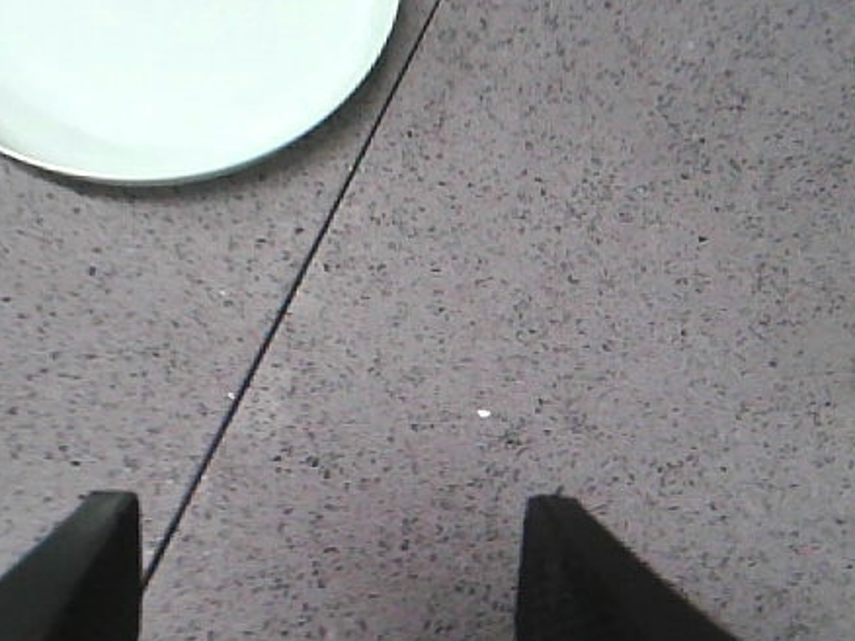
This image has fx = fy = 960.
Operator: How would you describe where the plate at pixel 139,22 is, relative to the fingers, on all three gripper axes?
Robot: left: 7.1 centimetres / up: 4.4 centimetres / forward: 27.5 centimetres
